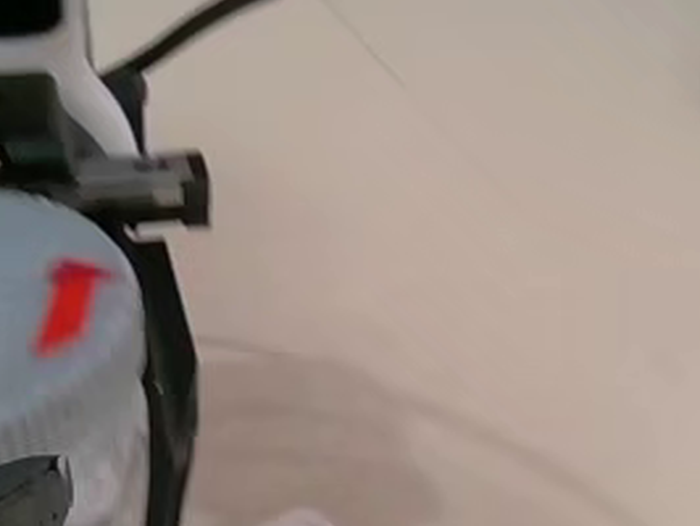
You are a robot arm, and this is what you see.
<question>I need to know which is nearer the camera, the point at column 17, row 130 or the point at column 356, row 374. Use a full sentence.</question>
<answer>Between the point at column 17, row 130 and the point at column 356, row 374, the one that comes first in depth is the point at column 17, row 130.</answer>
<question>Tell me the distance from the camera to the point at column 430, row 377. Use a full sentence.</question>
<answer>The depth of the point at column 430, row 377 is 393 millimetres.</answer>
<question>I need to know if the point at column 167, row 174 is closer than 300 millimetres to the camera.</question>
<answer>Yes</answer>
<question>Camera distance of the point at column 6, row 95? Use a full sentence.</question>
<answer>In this image, the depth of the point at column 6, row 95 is roughly 191 millimetres.</answer>
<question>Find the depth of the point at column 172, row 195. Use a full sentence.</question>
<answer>Seen from the camera, the point at column 172, row 195 lies at a depth of 193 millimetres.</answer>
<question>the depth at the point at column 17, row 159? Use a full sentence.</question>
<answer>The picture puts the point at column 17, row 159 at a depth of 183 millimetres.</answer>
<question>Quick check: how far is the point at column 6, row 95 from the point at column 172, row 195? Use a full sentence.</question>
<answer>From the point at column 6, row 95 to the point at column 172, row 195 it is 34 millimetres.</answer>
